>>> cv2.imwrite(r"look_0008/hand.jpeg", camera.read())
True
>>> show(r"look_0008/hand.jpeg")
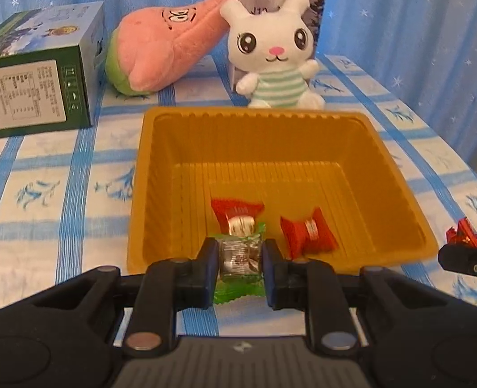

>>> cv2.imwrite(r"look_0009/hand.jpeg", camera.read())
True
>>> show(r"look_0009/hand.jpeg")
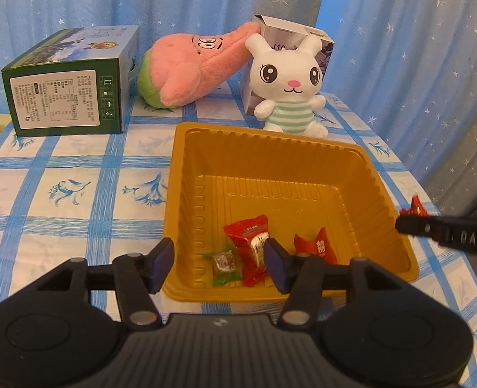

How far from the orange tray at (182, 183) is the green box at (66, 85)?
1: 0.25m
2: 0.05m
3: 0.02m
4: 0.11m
1
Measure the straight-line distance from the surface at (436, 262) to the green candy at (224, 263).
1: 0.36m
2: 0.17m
1
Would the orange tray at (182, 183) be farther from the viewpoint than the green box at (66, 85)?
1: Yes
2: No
2
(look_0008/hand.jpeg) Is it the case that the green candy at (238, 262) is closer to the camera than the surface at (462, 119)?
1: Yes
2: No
1
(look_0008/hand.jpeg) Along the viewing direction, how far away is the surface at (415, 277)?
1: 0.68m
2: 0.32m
2
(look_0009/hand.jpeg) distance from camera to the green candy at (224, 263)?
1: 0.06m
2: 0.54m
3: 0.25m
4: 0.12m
3
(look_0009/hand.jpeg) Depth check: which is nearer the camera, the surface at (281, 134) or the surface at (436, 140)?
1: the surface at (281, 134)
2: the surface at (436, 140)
1
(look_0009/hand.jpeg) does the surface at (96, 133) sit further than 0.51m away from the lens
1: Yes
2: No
2
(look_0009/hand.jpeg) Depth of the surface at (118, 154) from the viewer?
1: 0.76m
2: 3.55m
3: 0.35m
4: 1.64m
3
